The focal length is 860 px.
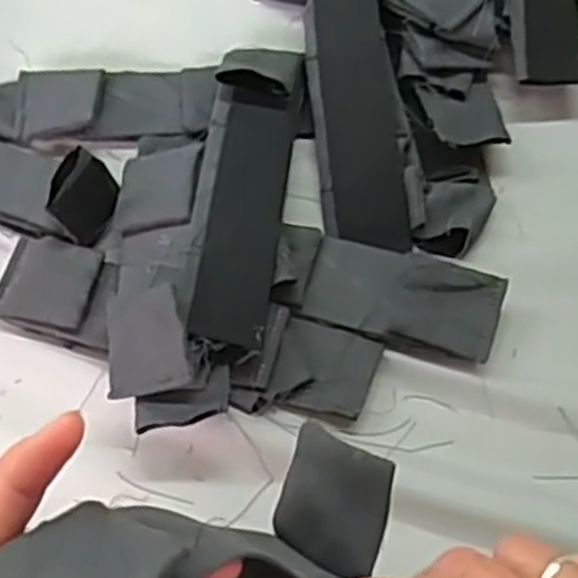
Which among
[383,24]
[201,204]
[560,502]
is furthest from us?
[383,24]

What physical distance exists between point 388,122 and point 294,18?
10.4 centimetres

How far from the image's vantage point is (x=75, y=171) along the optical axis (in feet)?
1.457

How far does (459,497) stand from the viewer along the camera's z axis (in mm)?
415

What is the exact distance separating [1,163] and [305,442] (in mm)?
286

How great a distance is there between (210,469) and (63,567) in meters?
0.211

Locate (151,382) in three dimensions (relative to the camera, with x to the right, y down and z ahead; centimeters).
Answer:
(-6.5, 4.4, 40.9)

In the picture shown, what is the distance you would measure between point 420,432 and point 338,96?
0.194 metres

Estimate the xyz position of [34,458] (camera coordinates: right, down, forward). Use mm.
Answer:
(-66, 44, 223)

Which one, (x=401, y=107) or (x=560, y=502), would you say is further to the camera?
(x=401, y=107)

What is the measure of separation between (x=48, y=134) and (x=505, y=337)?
283 millimetres

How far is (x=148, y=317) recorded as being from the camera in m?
0.413

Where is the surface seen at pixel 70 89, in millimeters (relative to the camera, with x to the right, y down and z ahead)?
(-128, -116, 507)

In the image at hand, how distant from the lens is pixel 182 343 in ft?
1.329

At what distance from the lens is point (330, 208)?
480mm

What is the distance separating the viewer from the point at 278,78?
478 millimetres

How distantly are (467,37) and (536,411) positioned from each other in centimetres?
21.1

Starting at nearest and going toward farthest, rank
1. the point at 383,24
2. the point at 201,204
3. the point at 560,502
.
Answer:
the point at 560,502 → the point at 201,204 → the point at 383,24

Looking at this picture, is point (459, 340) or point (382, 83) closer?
point (459, 340)

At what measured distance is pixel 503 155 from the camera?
49.1cm

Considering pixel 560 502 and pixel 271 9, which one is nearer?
pixel 560 502

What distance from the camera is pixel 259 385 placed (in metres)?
0.429

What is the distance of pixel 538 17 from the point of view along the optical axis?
49.5cm
